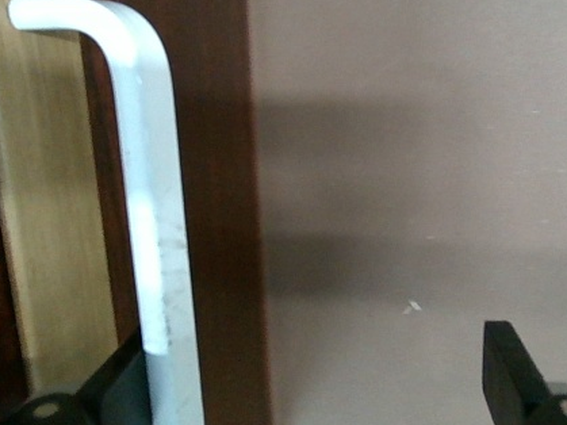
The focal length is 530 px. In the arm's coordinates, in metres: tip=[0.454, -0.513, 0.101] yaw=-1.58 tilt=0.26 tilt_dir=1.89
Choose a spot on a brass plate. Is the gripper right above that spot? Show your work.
Brass plate: pixel (30, 159)
Going straight down, the gripper lands at: (393, 235)
Offset right in the picture ≈ -0.065 m
Offset up in the picture ≈ 0.065 m
Picture right, in the arm's axes = (cos(yaw), sin(yaw)) = (cos(-1.58), sin(-1.58)) = (-0.009, -1.000)
Picture up, in the arm's axes = (-sin(yaw), cos(yaw)) = (1.000, -0.009)
Move = offset right × picture right + offset up × picture up = -0.065 × (-0.009, -1.000) + 0.065 × (1.000, -0.009) = (0.066, 0.064) m
New position = tip + move = (0.454, -0.513) + (0.066, 0.064) = (0.520, -0.449) m
Length of the move = √(0.066² + 0.064²) = 0.092 m
Lined up (within 0.02 m)? 0.092 ≥ 0.02, so no
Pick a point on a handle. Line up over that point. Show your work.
Handle: pixel (152, 225)
Going straight down, the gripper lands at: (393, 235)
Offset right in the picture ≈ -0.026 m
Offset up in the picture ≈ 0.053 m
Picture right, in the arm's axes = (cos(yaw), sin(yaw)) = (cos(-1.58), sin(-1.58)) = (-0.009, -1.000)
Picture up, in the arm's axes = (-sin(yaw), cos(yaw)) = (1.000, -0.009)
Move = offset right × picture right + offset up × picture up = -0.026 × (-0.009, -1.000) + 0.053 × (1.000, -0.009) = (0.053, 0.026) m
New position = tip + move = (0.454, -0.513) + (0.053, 0.026) = (0.507, -0.487) m
Length of the move = √(0.053² + 0.026²) = 0.059 m
Lined up to begin with (within 0.02 m)? 0.059 ≥ 0.02, so no
